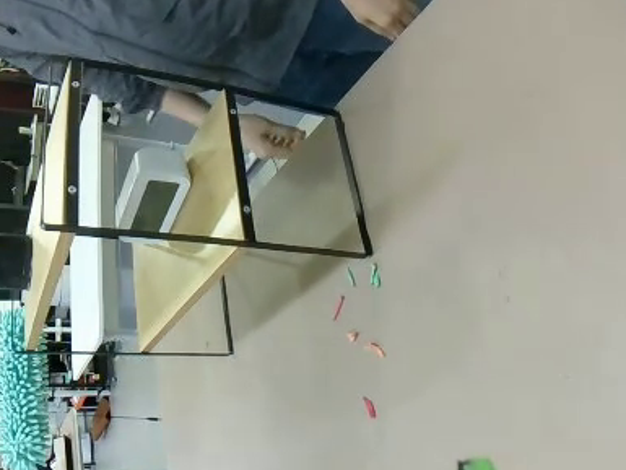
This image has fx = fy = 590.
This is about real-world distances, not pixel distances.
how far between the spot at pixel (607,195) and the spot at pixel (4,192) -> roughly 478.1 centimeters
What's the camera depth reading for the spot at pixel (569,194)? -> roughly 45.9 centimeters
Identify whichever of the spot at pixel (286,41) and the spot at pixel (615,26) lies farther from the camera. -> the spot at pixel (286,41)
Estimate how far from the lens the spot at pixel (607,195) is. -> roughly 42.1 centimeters
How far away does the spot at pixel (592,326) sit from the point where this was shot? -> roughly 42.5 centimeters
